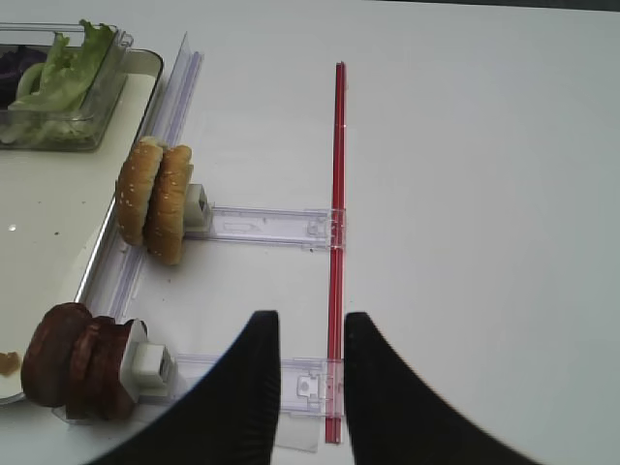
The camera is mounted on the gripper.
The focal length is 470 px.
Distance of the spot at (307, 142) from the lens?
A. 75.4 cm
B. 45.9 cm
B
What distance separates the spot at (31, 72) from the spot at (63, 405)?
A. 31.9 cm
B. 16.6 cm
A
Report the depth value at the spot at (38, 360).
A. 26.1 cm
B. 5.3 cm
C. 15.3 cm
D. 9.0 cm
A
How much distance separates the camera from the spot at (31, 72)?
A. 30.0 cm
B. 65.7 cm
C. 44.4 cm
C
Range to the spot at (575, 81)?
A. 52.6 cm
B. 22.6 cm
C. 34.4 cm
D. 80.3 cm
A
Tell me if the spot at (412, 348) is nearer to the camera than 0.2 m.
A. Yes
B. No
B
